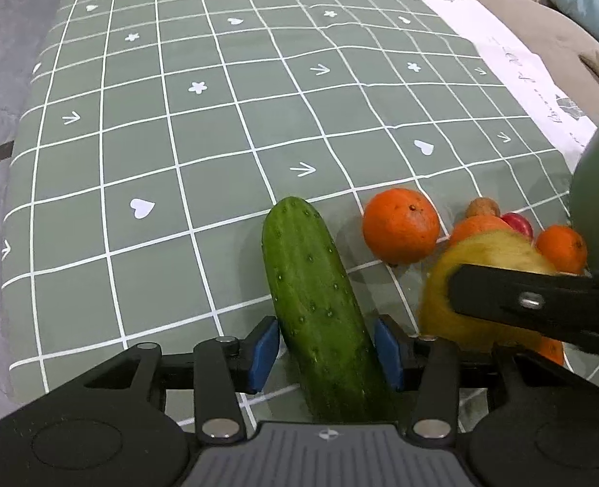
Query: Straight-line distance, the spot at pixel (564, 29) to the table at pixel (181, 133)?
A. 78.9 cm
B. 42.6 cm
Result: A. 78.9 cm
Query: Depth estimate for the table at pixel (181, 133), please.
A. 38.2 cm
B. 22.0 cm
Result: B. 22.0 cm
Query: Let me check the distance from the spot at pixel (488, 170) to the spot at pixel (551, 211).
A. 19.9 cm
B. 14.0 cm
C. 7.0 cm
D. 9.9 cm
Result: C. 7.0 cm
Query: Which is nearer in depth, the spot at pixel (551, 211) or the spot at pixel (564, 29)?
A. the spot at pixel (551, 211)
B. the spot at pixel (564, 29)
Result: A. the spot at pixel (551, 211)
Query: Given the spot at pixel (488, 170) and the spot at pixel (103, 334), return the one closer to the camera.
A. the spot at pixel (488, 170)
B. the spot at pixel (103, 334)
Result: B. the spot at pixel (103, 334)
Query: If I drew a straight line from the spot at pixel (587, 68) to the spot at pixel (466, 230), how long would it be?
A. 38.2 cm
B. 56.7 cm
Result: B. 56.7 cm
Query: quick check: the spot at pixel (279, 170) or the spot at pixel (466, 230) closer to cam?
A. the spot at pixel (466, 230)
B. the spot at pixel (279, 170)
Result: A. the spot at pixel (466, 230)
